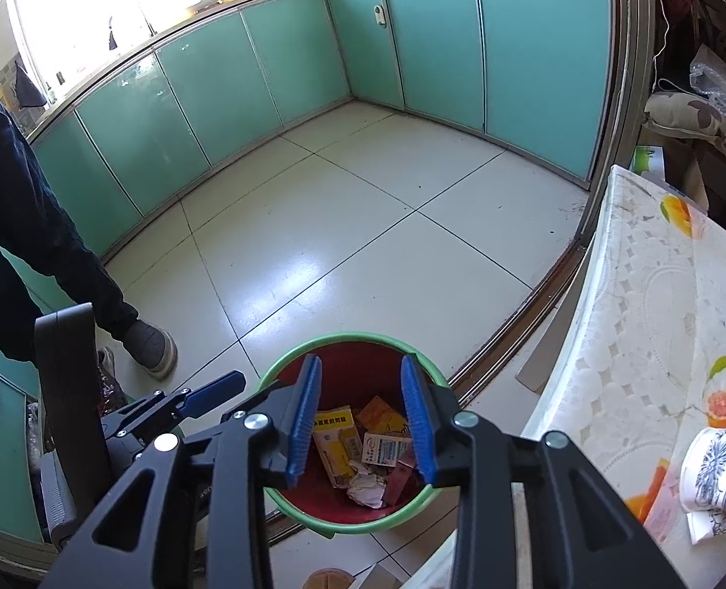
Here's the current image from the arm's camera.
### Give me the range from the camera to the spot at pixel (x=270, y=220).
Approximately 952 mm.

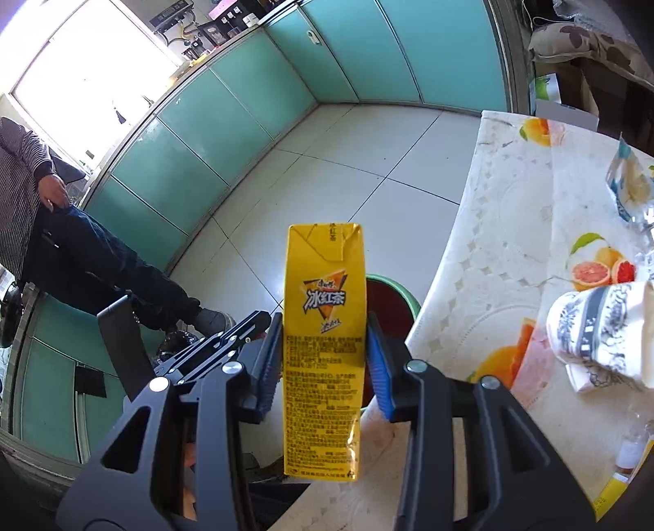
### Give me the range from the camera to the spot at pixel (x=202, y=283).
Approximately 1160 mm.

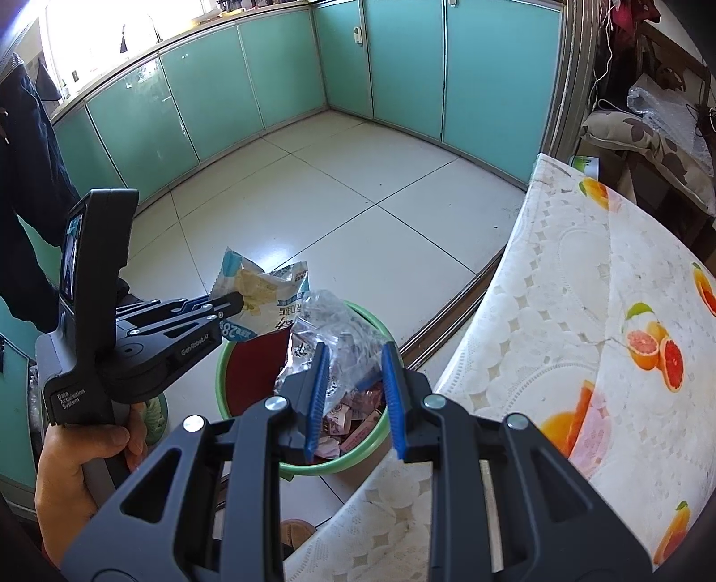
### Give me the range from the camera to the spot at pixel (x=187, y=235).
Approximately 909 mm.

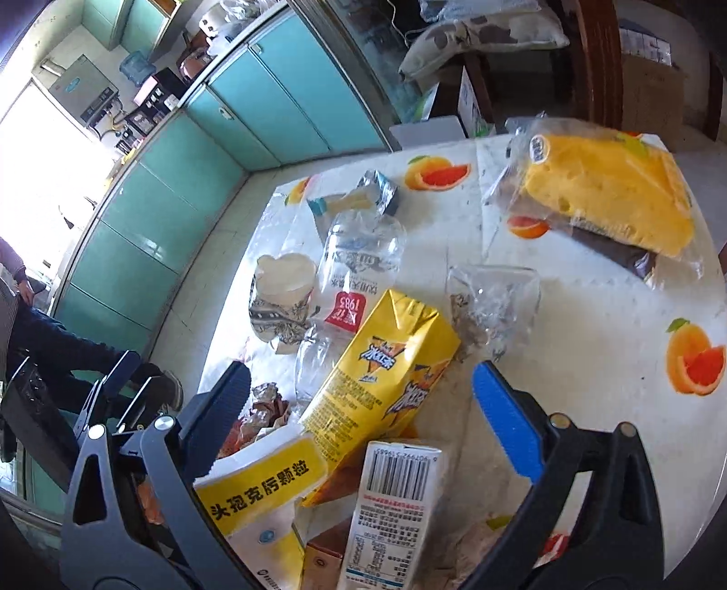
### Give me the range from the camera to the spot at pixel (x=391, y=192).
Approximately 251 mm.

